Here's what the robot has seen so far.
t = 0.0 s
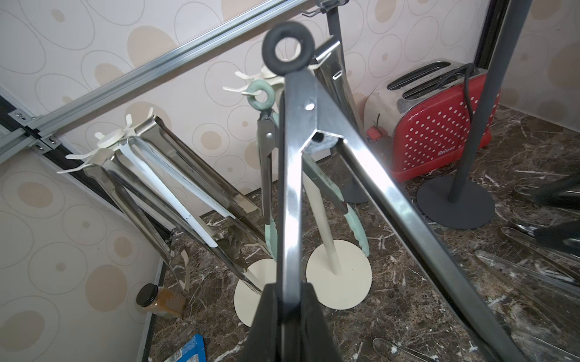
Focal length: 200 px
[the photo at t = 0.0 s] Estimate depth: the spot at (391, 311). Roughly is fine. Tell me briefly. The depth at the spot at (391, 311) is 37 cm.
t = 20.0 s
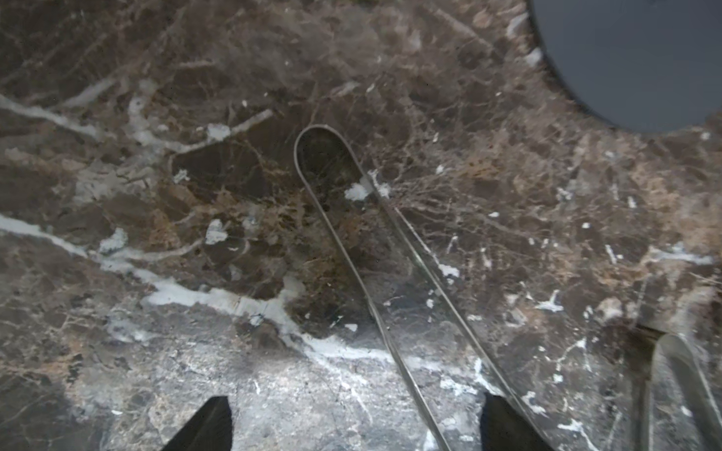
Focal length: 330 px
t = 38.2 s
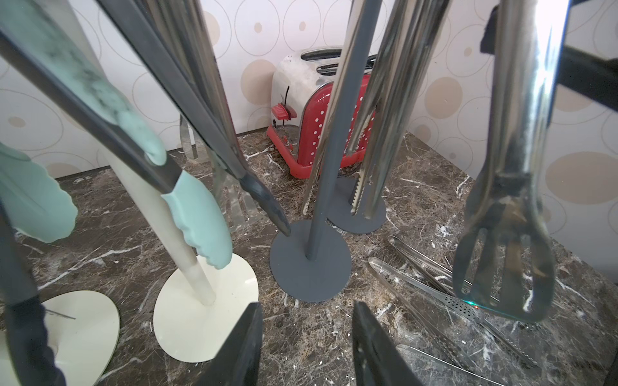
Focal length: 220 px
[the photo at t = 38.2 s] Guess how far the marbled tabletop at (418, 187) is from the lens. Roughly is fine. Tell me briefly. The depth of the marbled tabletop at (418, 187) is 51 cm.
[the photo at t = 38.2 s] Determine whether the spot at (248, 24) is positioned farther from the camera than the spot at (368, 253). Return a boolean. true
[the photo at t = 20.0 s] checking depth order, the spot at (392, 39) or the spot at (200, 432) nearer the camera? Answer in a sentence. Of the two, the spot at (392, 39) and the spot at (200, 432), the one nearest the camera is the spot at (200, 432).
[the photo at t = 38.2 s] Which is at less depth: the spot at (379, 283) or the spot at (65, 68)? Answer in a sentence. Measured from the camera, the closer of the spot at (379, 283) and the spot at (65, 68) is the spot at (65, 68).
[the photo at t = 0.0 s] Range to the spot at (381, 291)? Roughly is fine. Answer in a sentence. The camera is separated from the spot at (381, 291) by 39 cm.
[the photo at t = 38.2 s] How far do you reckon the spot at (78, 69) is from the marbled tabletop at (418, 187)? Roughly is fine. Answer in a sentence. In the real scene, the spot at (78, 69) and the marbled tabletop at (418, 187) are separated by 55 cm, point to point.
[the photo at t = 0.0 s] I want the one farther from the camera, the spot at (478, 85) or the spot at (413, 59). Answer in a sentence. Comparing how far the spot at (478, 85) and the spot at (413, 59) are from the camera, the farther is the spot at (413, 59).
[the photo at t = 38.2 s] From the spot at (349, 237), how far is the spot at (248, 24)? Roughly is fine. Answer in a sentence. The spot at (248, 24) lies at a distance from the spot at (349, 237) of about 46 cm.
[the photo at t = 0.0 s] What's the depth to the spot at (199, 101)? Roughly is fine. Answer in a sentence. Measured from the camera, the spot at (199, 101) is 53 cm away.
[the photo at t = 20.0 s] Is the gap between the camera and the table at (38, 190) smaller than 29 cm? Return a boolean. true
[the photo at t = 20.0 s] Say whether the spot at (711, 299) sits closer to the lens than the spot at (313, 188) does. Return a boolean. false
